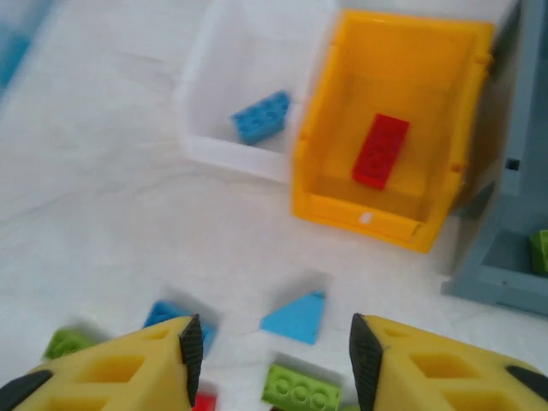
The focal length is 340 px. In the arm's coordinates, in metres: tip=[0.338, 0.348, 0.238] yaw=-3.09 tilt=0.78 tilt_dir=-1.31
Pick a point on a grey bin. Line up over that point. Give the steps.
Grey bin: at (488, 277)
Where the gripper would land: (326, 318)
Gap right in the image ~ 0.114 m
Gap up in the image ~ 0.026 m
Image right, in the arm's axes = (cos(yaw), sin(yaw)) = (cos(-3.09), sin(-3.09)) = (-0.999, -0.052)
Image up, in the arm's axes = (-sin(yaw), cos(yaw)) = (0.052, -0.999)
Move = gap right * image right + gap up * image up = 0.114 * (-0.999, -0.052) + 0.026 * (0.052, -0.999) = (-0.113, -0.032) m
New position = tip + move = (0.338, 0.348) + (-0.113, -0.032) = (0.225, 0.316) m
Distance to move = sqrt((-0.113)**2 + (-0.032)**2) = 0.117 m
Lined up to begin with (within 0.02 m)? 0.117 >= 0.02, so no
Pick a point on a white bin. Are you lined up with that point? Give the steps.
White bin: at (232, 154)
Where the gripper would land: (326, 318)
Gap right in the image ~ -0.077 m
Gap up in the image ~ 0.150 m
Image right, in the arm's axes = (cos(yaw), sin(yaw)) = (cos(-3.09), sin(-3.09)) = (-0.999, -0.052)
Image up, in the arm's axes = (-sin(yaw), cos(yaw)) = (0.052, -0.999)
Move = gap right * image right + gap up * image up = -0.077 * (-0.999, -0.052) + 0.150 * (0.052, -0.999) = (0.085, -0.146) m
New position = tip + move = (0.338, 0.348) + (0.085, -0.146) = (0.423, 0.202) m
Distance to move = sqrt(0.085**2 + (-0.146)**2) = 0.169 m
Lined up (within 0.02 m)? 0.169 >= 0.02, so no
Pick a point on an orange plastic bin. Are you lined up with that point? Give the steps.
Orange plastic bin: at (325, 210)
Where the gripper would land: (326, 318)
Gap right in the image ~ 0.008 m
Gap up in the image ~ 0.089 m
Image right, in the arm's axes = (cos(yaw), sin(yaw)) = (cos(-3.09), sin(-3.09)) = (-0.999, -0.052)
Image up, in the arm's axes = (-sin(yaw), cos(yaw)) = (0.052, -0.999)
Move = gap right * image right + gap up * image up = 0.008 * (-0.999, -0.052) + 0.089 * (0.052, -0.999) = (-0.003, -0.089) m
New position = tip + move = (0.338, 0.348) + (-0.003, -0.089) = (0.335, 0.259) m
Distance to move = sqrt((-0.003)**2 + (-0.089)**2) = 0.089 m
Lined up (within 0.02 m)? 0.089 >= 0.02, so no
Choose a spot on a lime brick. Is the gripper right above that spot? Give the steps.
Lime brick: at (539, 250)
Where the gripper would land: (326, 318)
Gap right in the image ~ 0.168 m
Gap up in the image ~ 0.049 m
Image right, in the arm's axes = (cos(yaw), sin(yaw)) = (cos(-3.09), sin(-3.09)) = (-0.999, -0.052)
Image up, in the arm's axes = (-sin(yaw), cos(yaw)) = (0.052, -0.999)
Move = gap right * image right + gap up * image up = 0.168 * (-0.999, -0.052) + 0.049 * (0.052, -0.999) = (-0.165, -0.058) m
New position = tip + move = (0.338, 0.348) + (-0.165, -0.058) = (0.173, 0.290) m
Distance to move = sqrt((-0.165)**2 + (-0.058)**2) = 0.175 m
Lined up (within 0.02 m)? 0.175 >= 0.02, so no
